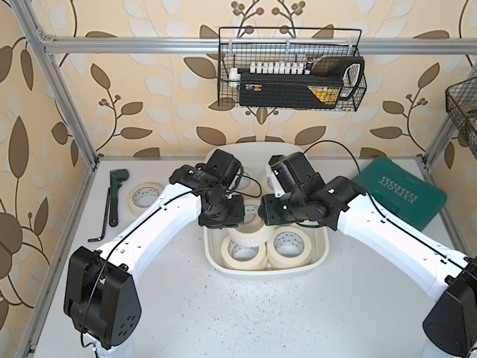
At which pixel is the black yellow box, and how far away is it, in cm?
(325, 84), 85.5 cm
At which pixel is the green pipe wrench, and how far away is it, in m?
(117, 176), 1.168 m
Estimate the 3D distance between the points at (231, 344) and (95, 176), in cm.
73.0
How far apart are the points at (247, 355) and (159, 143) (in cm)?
73.5
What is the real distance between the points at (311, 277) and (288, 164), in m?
0.44
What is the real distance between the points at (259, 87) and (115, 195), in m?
0.59
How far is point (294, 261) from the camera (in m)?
0.90
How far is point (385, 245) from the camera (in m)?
0.52
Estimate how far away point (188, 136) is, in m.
1.20
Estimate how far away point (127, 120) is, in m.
1.14
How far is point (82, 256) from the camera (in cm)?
48.0
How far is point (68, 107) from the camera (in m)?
1.08
